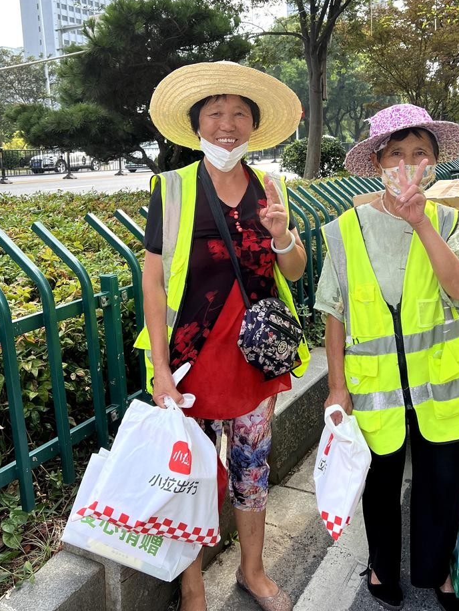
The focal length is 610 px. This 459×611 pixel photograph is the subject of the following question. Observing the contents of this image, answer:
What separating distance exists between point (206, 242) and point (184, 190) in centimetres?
19

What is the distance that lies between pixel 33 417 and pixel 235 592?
1.03 meters

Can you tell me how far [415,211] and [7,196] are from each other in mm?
5027

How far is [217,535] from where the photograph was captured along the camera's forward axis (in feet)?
6.53

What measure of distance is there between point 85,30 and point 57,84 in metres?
2.20

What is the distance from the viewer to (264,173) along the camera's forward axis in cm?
218

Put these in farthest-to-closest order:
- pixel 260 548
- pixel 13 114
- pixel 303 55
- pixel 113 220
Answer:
pixel 303 55 > pixel 13 114 > pixel 113 220 > pixel 260 548

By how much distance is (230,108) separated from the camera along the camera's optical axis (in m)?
2.07

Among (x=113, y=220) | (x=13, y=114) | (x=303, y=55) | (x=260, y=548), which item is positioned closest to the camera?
(x=260, y=548)

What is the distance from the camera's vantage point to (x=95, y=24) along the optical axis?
8446 mm

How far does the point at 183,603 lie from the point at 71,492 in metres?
0.57

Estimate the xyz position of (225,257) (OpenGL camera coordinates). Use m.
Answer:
(-0.01, 0.16, -2.02)

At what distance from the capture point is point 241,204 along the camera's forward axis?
6.81ft

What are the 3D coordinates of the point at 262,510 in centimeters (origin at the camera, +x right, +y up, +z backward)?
(12, -75, -231)

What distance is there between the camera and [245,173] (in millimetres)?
2161

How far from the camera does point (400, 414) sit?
208 centimetres

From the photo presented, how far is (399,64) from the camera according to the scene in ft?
58.8

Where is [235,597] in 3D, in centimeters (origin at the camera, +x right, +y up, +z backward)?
(2, -111, -244)

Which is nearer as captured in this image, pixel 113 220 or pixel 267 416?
pixel 267 416

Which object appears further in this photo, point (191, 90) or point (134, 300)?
point (134, 300)

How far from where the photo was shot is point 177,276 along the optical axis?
2.01 meters

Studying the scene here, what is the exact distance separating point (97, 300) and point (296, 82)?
195 ft

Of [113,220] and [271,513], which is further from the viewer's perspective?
[113,220]
